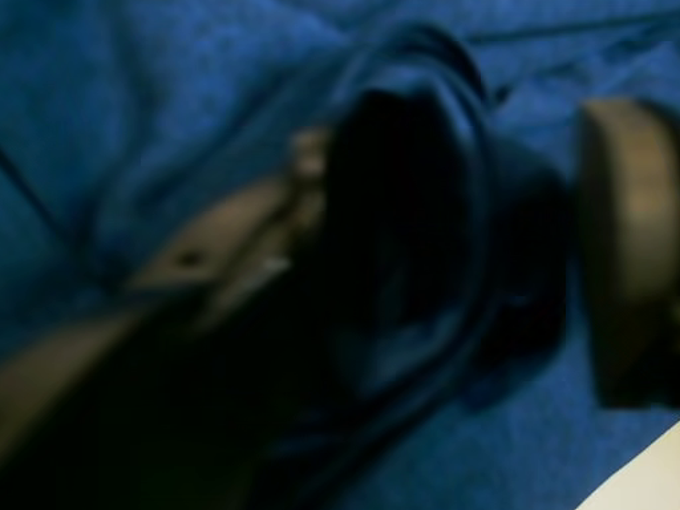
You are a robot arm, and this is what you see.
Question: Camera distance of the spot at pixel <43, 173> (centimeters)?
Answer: 13.7 centimeters.

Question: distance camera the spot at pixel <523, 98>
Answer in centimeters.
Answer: It's 15.3 centimeters away.

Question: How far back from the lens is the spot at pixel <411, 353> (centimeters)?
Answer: 13.0 centimeters from the camera.

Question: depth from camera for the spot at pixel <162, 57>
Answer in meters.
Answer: 0.136 meters, roughly.

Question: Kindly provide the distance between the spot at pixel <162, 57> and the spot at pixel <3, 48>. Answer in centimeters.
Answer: It comes to 2.5 centimeters.

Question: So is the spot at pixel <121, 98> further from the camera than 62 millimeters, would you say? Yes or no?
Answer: Yes.

